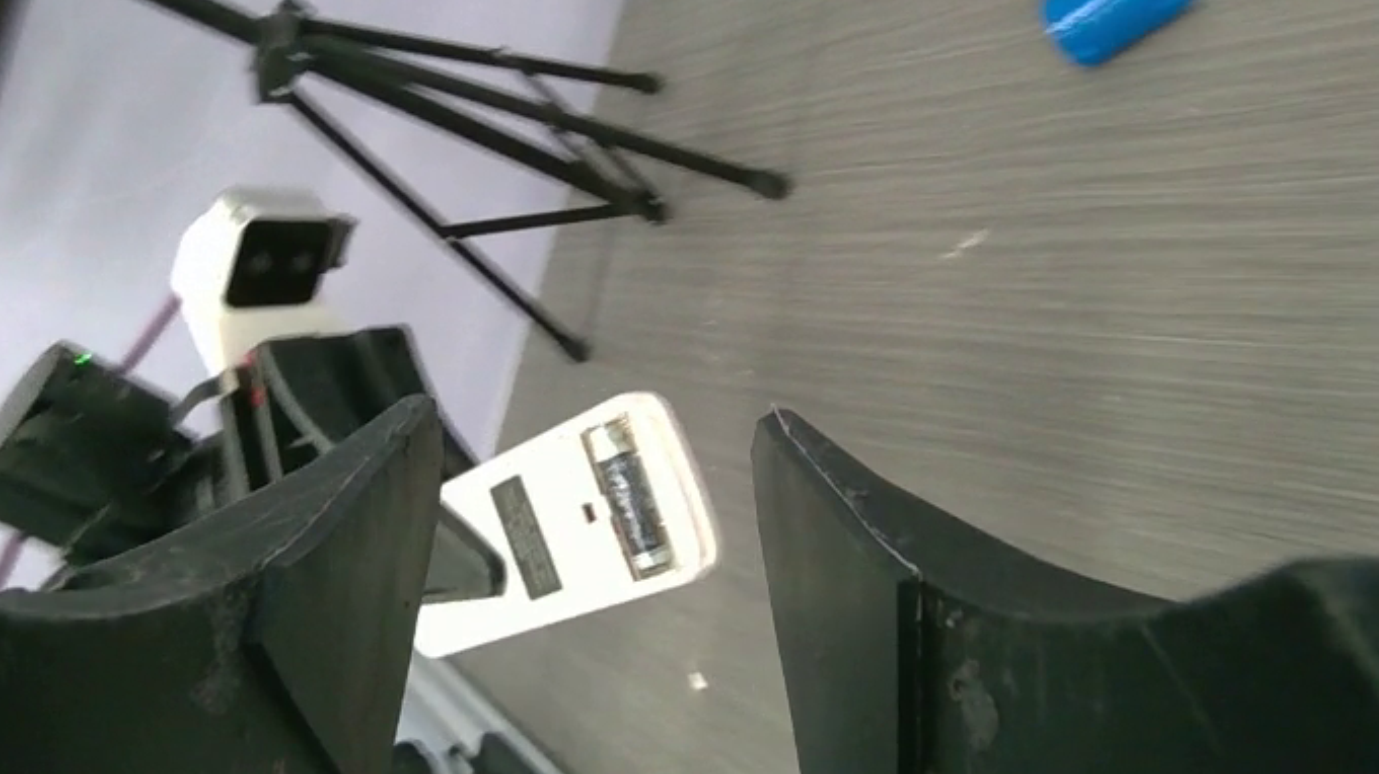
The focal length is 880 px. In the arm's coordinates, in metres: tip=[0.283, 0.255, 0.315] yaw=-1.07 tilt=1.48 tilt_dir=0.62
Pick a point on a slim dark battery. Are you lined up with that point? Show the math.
Slim dark battery: pixel (611, 448)
Where the gripper would land if lowered vertically: (1272, 639)
Gap right in the picture ≈ -0.069 m
Gap up in the picture ≈ 0.033 m
Picture right, in the arm's axes = (cos(yaw), sin(yaw)) = (cos(-1.07), sin(-1.07)) = (0.480, -0.877)
Picture up, in the arm's axes = (-sin(yaw), cos(yaw)) = (0.877, 0.480)
Move = gap right * picture right + gap up * picture up = -0.069 * (0.480, -0.877) + 0.033 * (0.877, 0.480) = (-0.004, 0.076) m
Goal = tip + move = (0.283, 0.255) + (-0.004, 0.076) = (0.279, 0.331) m
Length of the move = sqrt((-0.004)^2 + 0.076^2) = 0.076 m
Lined up (within 0.02 m)? 0.076 >= 0.02, so no
